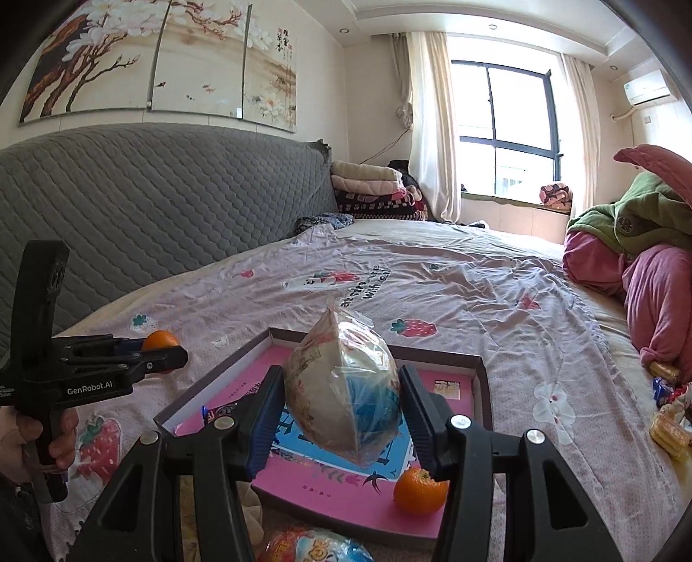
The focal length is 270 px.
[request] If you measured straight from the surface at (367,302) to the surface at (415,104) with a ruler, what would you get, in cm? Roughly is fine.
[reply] 255 cm
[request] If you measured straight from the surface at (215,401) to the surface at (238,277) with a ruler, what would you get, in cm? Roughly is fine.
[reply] 43 cm
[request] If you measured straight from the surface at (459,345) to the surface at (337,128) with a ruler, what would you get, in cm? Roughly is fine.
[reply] 259 cm
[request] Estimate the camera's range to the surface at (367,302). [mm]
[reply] 509 mm
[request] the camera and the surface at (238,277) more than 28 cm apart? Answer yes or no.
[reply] Yes
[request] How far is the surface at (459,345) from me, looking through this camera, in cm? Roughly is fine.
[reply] 37 cm
